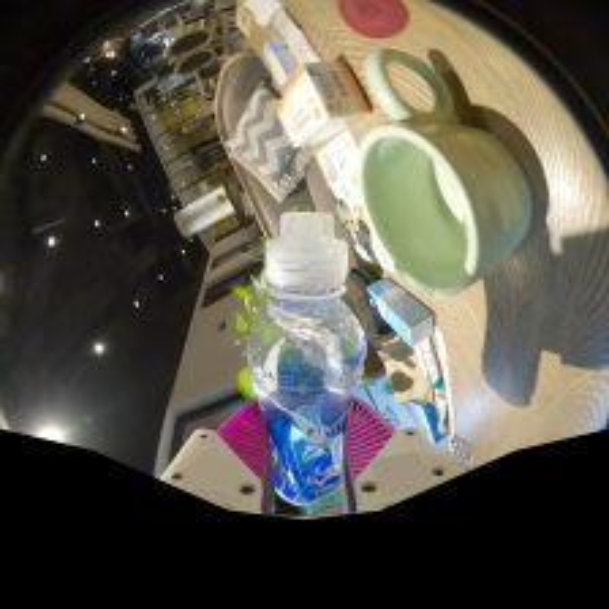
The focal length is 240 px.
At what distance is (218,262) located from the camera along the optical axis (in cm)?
555.1

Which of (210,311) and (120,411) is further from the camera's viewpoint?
(210,311)

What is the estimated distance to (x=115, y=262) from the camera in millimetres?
2582

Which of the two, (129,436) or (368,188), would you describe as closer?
(368,188)

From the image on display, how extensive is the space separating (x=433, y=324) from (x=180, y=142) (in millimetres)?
6509

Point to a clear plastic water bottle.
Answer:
(303, 368)

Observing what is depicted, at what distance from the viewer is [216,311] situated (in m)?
3.298

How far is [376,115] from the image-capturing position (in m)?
0.172

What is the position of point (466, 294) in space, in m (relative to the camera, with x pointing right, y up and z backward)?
(0.157, 0.008, -0.194)

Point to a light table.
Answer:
(531, 327)

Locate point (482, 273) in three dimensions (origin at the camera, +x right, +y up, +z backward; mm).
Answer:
(85, 14, -90)

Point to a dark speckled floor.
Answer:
(96,259)

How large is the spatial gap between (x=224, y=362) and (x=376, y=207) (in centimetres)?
228.7

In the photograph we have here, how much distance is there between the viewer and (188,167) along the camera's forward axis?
4.630 meters

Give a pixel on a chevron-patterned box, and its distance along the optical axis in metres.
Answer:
(254,123), 0.837 metres

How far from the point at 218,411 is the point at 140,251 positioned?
3237mm

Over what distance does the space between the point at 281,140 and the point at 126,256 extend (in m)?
3.410

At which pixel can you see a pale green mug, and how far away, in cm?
(430,197), 15.2 cm

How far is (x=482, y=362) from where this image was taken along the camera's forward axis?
198 millimetres

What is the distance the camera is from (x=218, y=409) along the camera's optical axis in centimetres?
178.9

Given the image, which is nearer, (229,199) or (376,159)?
(376,159)

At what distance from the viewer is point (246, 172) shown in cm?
117.5
